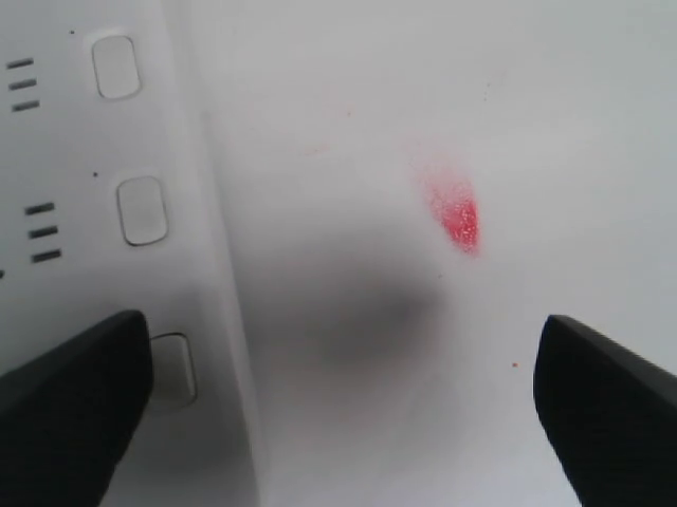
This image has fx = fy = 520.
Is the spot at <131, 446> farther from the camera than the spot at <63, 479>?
Yes.
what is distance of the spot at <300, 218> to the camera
It's 16.8 cm away.
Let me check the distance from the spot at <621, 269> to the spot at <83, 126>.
I'd say 16.6 cm.
